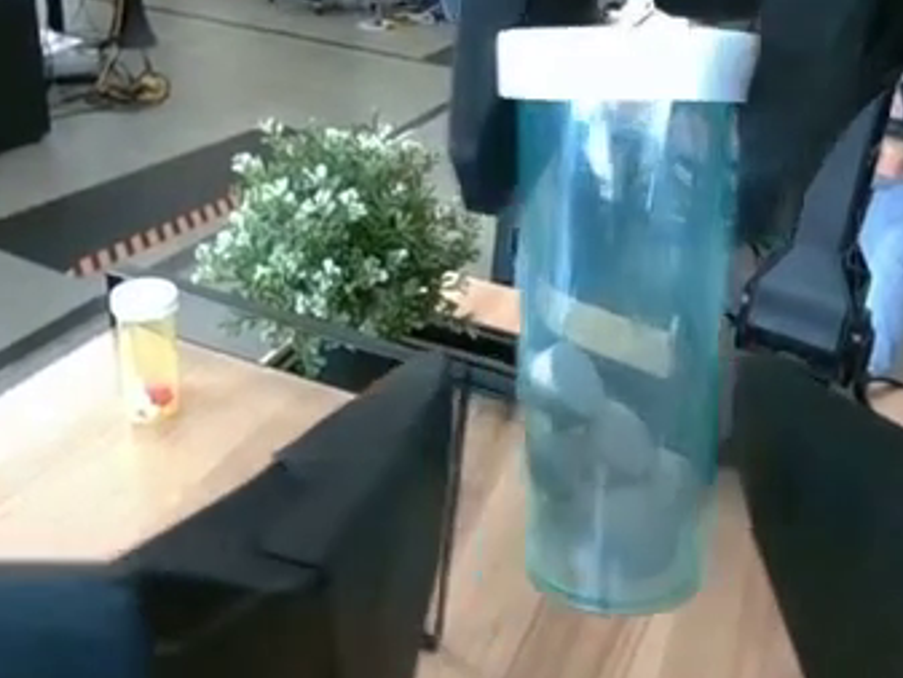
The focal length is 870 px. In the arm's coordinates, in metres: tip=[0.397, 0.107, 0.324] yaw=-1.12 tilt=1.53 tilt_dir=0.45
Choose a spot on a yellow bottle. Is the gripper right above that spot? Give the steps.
Yellow bottle: pixel (146, 296)
Spot straight below the gripper: (610, 397)
Error right in the image ~ -0.169 m
Error up in the image ~ 0.247 m
Image right, in the arm's axes = (cos(yaw), sin(yaw)) = (cos(-1.12), sin(-1.12)) = (0.436, -0.900)
Image up, in the arm's axes = (-sin(yaw), cos(yaw)) = (0.900, 0.436)
Move = error right * image right + error up * image up = -0.169 * (0.436, -0.900) + 0.247 * (0.900, 0.436) = (0.149, 0.260) m
Target = tip + move = (0.397, 0.107) + (0.149, 0.260) = (0.546, 0.367) m
Distance to move = sqrt(0.149**2 + 0.260**2) = 0.300 m
Lined up (within 0.02 m)? 0.300 >= 0.02, so no
